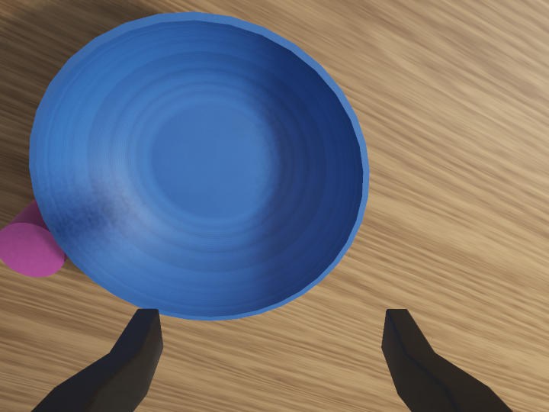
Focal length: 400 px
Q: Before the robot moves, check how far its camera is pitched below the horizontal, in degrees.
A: 62
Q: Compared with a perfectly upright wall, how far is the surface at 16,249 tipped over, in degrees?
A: 90
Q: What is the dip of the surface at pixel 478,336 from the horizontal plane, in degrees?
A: 0
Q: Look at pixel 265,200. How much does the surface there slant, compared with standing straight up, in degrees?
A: 85
